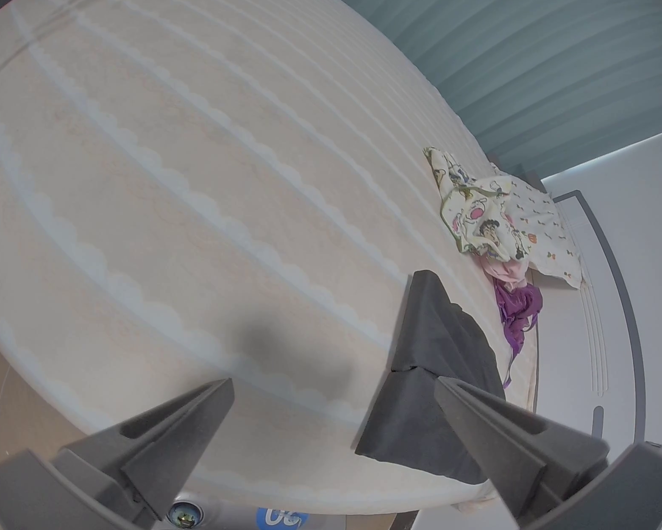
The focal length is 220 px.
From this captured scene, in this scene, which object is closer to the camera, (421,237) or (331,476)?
(331,476)

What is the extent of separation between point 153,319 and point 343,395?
0.147 metres

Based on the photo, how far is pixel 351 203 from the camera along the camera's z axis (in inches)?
8.90

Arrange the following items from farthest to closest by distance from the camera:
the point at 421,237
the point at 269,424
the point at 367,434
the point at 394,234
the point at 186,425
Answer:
the point at 421,237
the point at 394,234
the point at 367,434
the point at 269,424
the point at 186,425

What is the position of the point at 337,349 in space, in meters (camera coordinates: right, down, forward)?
(0.005, 0.068, 0.171)

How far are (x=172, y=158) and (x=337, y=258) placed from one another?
0.516 ft

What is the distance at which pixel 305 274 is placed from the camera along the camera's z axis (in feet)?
0.567

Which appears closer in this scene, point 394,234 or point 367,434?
point 367,434

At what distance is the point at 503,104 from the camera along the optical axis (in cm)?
95.1

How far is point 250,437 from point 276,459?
0.090 ft

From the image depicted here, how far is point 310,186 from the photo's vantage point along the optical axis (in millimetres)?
200

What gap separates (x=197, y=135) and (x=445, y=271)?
346 mm

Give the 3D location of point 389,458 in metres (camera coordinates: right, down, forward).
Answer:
(0.053, 0.173, 0.151)

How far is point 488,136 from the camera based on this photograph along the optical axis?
1.171 metres

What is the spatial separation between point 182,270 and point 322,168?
0.163 meters

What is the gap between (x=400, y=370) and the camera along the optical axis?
189 millimetres

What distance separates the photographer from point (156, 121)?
128mm

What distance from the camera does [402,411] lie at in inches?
6.63

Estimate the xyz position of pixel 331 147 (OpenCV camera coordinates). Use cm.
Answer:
(0.1, -13.4, 23.4)

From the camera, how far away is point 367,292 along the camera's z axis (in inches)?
8.13

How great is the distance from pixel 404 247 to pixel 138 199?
26.2 centimetres

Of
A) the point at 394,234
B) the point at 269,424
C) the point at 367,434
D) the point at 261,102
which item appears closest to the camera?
the point at 269,424

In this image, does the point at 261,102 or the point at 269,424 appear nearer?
the point at 269,424
